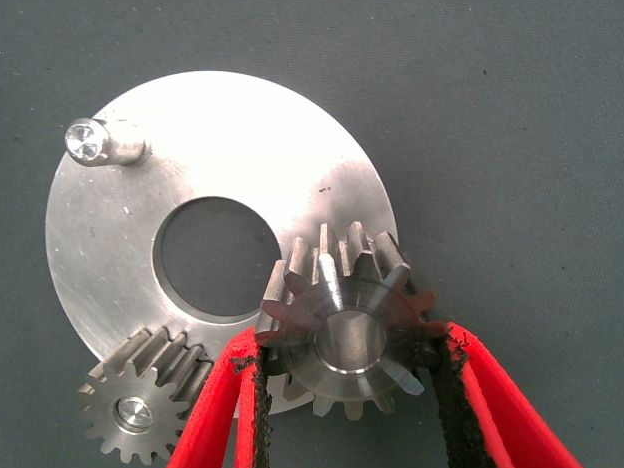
Input: Checking: how far is the spot at pixel (77, 82) from my camera right now? A rough figure will do. Spell it out.
Output: fourteen centimetres
Input: Please estimate how far the disc at (111, 246) lies from the spot at pixel (5, 140). A rough figure will do. Spell it out.
Output: six centimetres
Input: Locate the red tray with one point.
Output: not in the image
